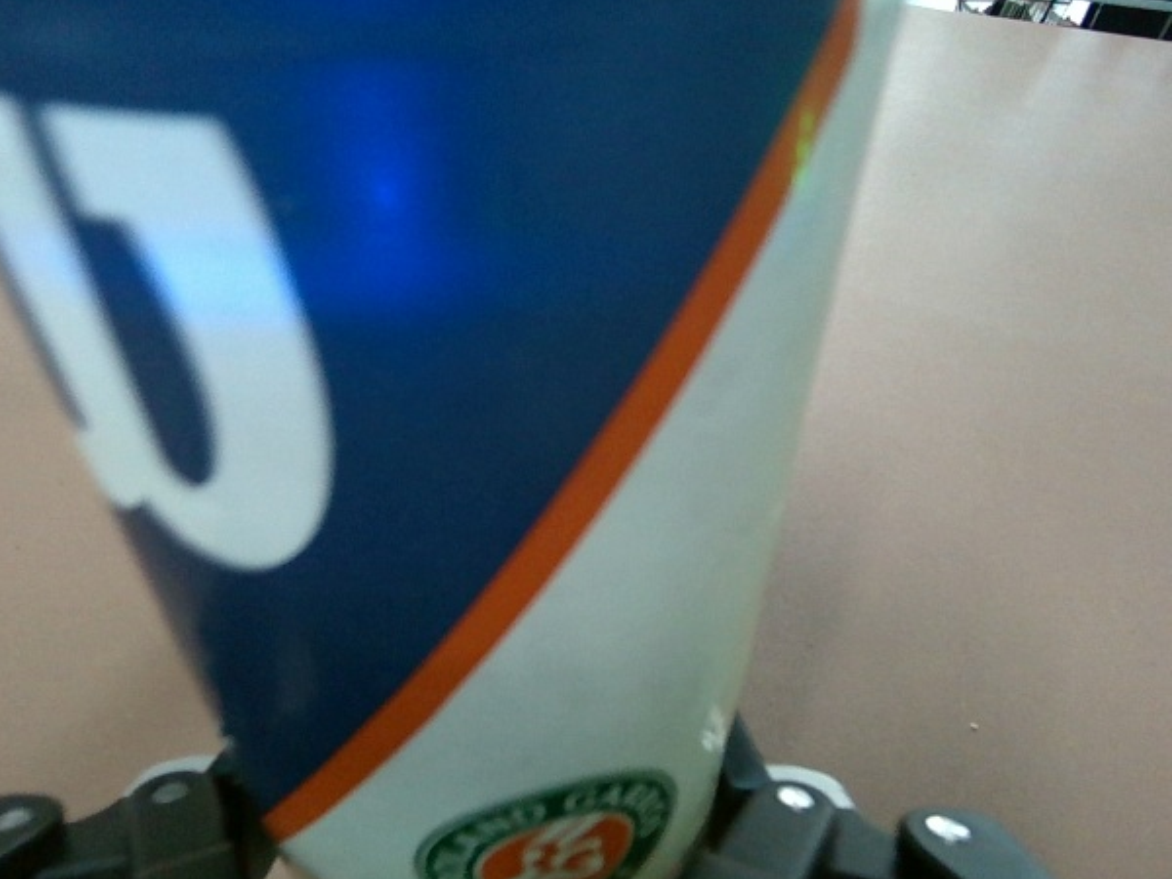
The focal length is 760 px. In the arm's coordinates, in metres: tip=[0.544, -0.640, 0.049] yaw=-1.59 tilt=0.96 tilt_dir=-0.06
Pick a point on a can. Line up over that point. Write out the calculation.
Can: at (418, 286)
Spot straight below the gripper: (505, 841)
Offset right in the picture ~ -0.005 m
Offset up in the picture ~ -0.032 m, ignoring height (the point only appears above the landing spot because of the viewpoint)
Picture right, in the arm's axes = (cos(yaw), sin(yaw)) = (cos(-1.59), sin(-1.59)) = (-0.019, -1.000)
Picture up, in the arm's axes = (-sin(yaw), cos(yaw)) = (1.000, -0.019)
Move = offset right * picture right + offset up * picture up = -0.005 * (-0.019, -1.000) + (-0.032) * (1.000, -0.019) = (-0.032, 0.006) m
Goal = tip + move = (0.544, -0.640) + (-0.032, 0.006) = (0.512, -0.634) m
Distance to move = sqrt((-0.032)**2 + 0.006**2) = 0.033 m
Already lined up (within 0.02 m)? 0.033 >= 0.02, so no
